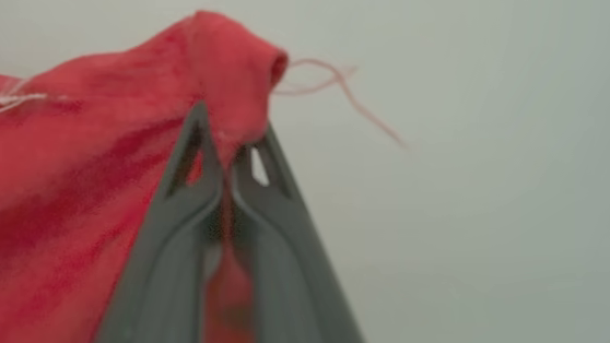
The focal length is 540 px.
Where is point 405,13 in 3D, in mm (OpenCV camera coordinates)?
(57, -91, 305)

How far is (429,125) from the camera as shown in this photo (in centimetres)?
34.1

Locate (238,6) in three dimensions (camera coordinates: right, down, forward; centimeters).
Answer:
(-3.6, -9.0, 28.0)

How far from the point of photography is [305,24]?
11.61 inches

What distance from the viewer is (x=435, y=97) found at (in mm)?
331

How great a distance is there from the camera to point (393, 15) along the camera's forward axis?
0.306 metres

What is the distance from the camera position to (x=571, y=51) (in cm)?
31.2

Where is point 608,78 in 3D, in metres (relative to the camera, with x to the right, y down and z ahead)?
(0.169, -0.054, 0.319)

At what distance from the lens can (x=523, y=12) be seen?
30.8cm

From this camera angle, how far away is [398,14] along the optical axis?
1.001 feet

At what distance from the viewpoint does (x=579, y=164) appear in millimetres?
339

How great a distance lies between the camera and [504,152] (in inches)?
13.30
